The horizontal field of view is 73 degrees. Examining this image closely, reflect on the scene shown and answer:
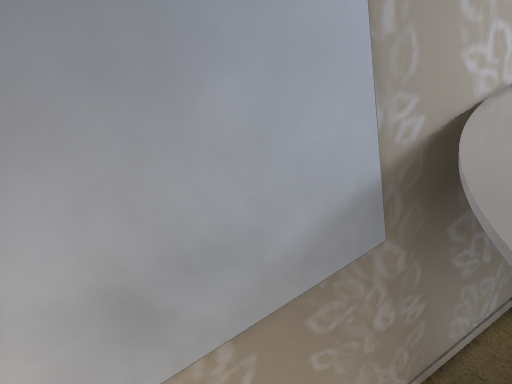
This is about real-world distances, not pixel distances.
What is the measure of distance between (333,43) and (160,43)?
0.306 metres

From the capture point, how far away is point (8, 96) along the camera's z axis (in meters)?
0.421

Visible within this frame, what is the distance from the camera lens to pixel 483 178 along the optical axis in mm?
618

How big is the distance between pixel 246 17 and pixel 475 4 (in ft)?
1.922

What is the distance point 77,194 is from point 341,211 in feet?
1.732

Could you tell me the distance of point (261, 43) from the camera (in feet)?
1.795

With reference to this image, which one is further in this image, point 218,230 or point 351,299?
point 351,299

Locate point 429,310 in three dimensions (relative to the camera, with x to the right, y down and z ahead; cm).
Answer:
(59.7, 40.8, 118.0)

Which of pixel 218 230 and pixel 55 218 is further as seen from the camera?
pixel 218 230

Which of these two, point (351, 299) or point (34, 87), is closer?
point (34, 87)

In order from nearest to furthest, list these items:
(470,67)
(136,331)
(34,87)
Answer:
(34,87) < (136,331) < (470,67)

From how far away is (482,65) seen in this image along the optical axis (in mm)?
856

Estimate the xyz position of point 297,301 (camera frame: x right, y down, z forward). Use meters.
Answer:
(0.102, 0.268, 0.841)

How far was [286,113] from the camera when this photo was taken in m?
0.614

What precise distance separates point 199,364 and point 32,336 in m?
0.352

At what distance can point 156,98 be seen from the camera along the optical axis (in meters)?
0.502

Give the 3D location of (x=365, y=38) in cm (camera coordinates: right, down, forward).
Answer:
(20.3, -28.5, 63.7)

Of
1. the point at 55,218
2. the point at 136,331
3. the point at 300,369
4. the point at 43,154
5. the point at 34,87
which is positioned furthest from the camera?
the point at 300,369

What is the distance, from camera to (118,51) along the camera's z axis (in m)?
0.459

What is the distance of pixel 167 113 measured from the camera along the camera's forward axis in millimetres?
517

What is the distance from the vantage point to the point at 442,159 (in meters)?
0.914

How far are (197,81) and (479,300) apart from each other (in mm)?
1403

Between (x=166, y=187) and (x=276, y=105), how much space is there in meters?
0.235
